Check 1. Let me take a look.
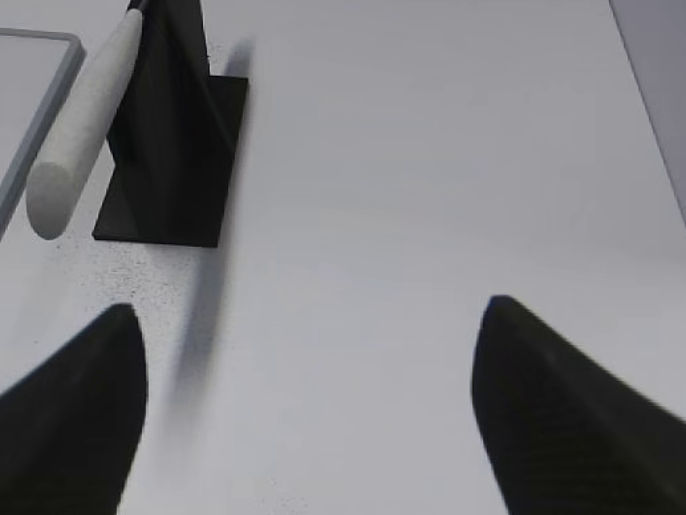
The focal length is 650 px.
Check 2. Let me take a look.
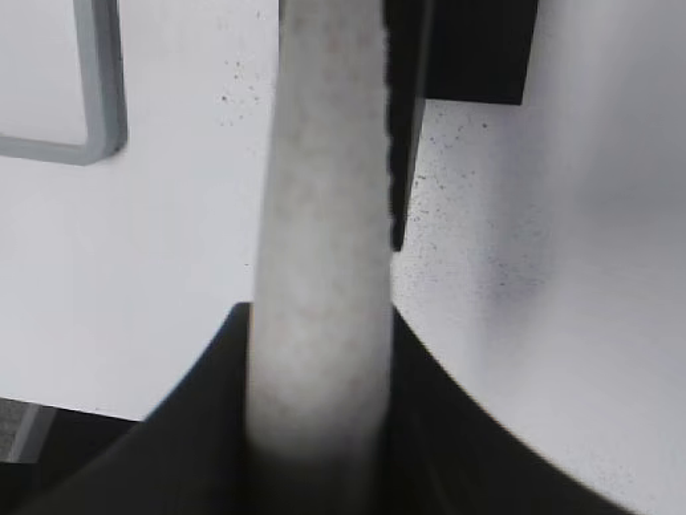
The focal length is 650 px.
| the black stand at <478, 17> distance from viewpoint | 18.9 cm |
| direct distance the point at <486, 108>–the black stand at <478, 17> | 2.9 cm |
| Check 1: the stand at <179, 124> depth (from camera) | 39.2 cm |
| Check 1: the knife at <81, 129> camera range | 25.8 cm |
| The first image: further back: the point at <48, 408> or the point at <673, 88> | The point at <673, 88> |
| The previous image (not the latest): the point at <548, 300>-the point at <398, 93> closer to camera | The point at <548, 300> |
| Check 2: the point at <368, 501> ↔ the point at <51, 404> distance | 25.8 cm |
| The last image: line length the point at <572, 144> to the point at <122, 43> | 15.1 cm |
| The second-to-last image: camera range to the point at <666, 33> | 46.7 cm |
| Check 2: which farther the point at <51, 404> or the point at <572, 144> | The point at <51, 404> |
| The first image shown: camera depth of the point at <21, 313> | 36.9 cm |
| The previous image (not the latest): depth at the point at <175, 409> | 34.5 cm |
